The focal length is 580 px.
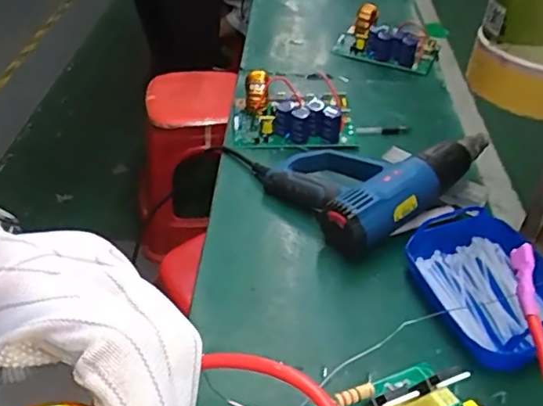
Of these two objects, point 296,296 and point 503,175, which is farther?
point 503,175

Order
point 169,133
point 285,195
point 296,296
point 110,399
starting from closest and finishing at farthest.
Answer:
point 110,399, point 296,296, point 285,195, point 169,133

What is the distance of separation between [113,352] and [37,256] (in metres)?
0.04

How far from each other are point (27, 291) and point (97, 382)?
3.3 cm

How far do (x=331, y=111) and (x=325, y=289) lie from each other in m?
0.33

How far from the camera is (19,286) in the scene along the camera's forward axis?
0.503 ft

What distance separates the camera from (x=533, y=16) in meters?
0.48

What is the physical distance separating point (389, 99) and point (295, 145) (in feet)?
0.84

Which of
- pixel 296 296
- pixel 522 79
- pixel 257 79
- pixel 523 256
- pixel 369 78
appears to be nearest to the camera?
pixel 523 256

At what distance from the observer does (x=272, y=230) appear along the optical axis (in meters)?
0.79

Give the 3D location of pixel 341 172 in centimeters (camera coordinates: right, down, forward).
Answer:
(10.2, -4.5, 84.2)

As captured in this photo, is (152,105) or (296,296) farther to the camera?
(152,105)

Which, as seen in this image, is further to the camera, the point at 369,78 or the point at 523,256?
the point at 369,78

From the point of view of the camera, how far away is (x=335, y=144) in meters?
0.94

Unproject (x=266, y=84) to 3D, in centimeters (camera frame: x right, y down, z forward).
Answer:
(-0.8, -19.3, 94.1)

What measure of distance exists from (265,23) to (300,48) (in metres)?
0.16

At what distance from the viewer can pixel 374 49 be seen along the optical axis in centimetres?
117.2

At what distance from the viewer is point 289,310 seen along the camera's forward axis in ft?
2.21

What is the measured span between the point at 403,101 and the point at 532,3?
1.903 feet

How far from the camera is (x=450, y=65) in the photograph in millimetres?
1163

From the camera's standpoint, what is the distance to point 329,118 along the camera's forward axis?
0.89m

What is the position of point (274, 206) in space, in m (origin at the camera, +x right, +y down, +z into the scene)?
(0.004, 0.005, 0.823)

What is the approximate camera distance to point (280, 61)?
1.17 m
